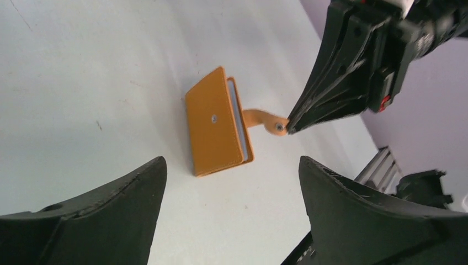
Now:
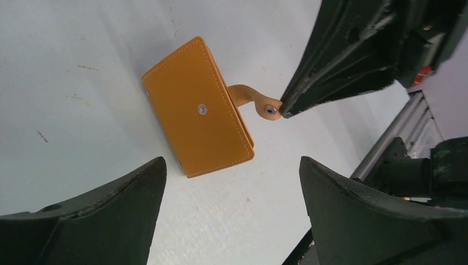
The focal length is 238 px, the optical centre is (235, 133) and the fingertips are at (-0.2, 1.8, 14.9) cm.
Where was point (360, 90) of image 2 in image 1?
[344, 113]
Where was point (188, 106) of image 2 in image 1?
[205, 115]
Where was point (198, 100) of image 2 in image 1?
[213, 111]
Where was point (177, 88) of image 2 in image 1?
[204, 101]
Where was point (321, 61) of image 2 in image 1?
[319, 88]
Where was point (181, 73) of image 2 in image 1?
[209, 91]
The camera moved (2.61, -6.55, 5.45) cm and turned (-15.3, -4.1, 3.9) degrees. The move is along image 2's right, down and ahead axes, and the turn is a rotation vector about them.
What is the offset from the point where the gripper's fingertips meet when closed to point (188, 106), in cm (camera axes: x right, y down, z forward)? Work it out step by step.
Match in image 1: (205, 115)
Lens distortion: small
Without the rotation = (205, 115) rotated by (15.3, 4.1, -3.9) degrees = (218, 50)
Shift in y = 50 − 106 = -56 px
Pixels from centre = 50 − 133 = -83 px
Depth = (focal length × move down − pixels from centre × move ahead) / shift = (238 × (-6.55) − (-83) × 5.45) / (-56) = (-1558.9 − (-452.35)) / (-56) = -1106.55 / (-56) = 19.8 cm
Right of the camera = (x − centre x) × depth / focal length = (188 − 235) × 19.8 / 238 = -3.9 cm
Down from the camera = (y − centre y) × depth / focal length = (106 − 133) × 19.8 / 238 = -2.2 cm
From the fingertips = (right, down, depth) − fingertips = (-3.9, -2.2, 19.8) − (-0.2, 1.8, 14.9) = (-3.7, -4.0, 4.9) cm
Is that point where the fingertips would close? no
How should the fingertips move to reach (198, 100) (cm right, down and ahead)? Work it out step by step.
Match in image 1: (213, 111)
Lens distortion: small
Without the rotation = (213, 111) rotated by (15.3, 4.1, -3.9) degrees = (226, 45)
Shift in y = 45 − 100 = -55 px
Pixels from centre = 45 − 133 = -88 px
Depth = (focal length × move down − pixels from centre × move ahead) / shift = (238 × (-6.55) − (-88) × 5.45) / (-55) = (-1558.9 − (-479.6)) / (-55) = -1079.3 / (-55) = 19.6 cm
Right of the camera = (x − centre x) × depth / focal length = (198 − 235) × 19.6 / 238 = -3.0 cm
Down from the camera = (y − centre y) × depth / focal length = (100 − 133) × 19.6 / 238 = -2.7 cm
From the fingertips = (right, down, depth) − fingertips = (-3.0, -2.7, 19.6) − (-0.2, 1.8, 14.9) = (-2.8, -4.5, 4.7) cm
Is that point where the fingertips would close? no
